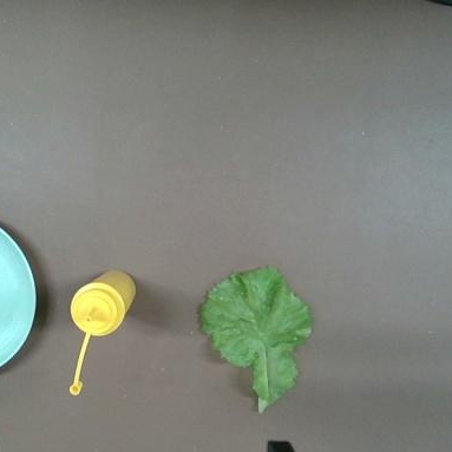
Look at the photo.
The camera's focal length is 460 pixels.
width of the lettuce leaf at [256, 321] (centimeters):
11.2
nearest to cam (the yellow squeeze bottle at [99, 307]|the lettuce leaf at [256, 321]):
yellow squeeze bottle
